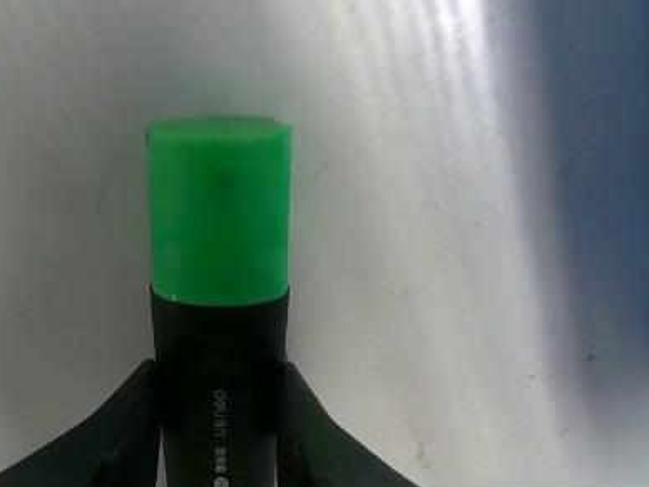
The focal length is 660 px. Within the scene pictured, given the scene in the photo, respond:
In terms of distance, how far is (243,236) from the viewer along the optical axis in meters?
0.116

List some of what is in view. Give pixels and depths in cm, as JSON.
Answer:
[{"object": "green highlighter", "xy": [219, 236], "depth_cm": 11.5}]

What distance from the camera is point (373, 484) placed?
0.081m

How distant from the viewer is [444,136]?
0.427 feet

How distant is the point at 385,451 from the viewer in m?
0.158

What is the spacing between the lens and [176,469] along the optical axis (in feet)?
0.443

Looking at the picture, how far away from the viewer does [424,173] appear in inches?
5.21

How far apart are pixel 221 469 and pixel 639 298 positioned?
9.6 cm

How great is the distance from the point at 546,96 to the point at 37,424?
5.14 inches

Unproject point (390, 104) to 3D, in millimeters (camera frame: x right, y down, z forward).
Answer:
(12, -26, 127)

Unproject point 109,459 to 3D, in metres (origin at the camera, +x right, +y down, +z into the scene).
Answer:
(-0.030, 0.030, 0.086)

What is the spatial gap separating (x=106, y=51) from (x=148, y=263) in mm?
42

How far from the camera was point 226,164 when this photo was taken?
111 millimetres

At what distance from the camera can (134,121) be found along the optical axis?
12.3 centimetres

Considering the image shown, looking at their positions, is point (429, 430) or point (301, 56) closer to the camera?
point (301, 56)

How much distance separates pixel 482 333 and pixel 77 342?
9.0 cm

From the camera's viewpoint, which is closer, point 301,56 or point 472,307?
point 301,56
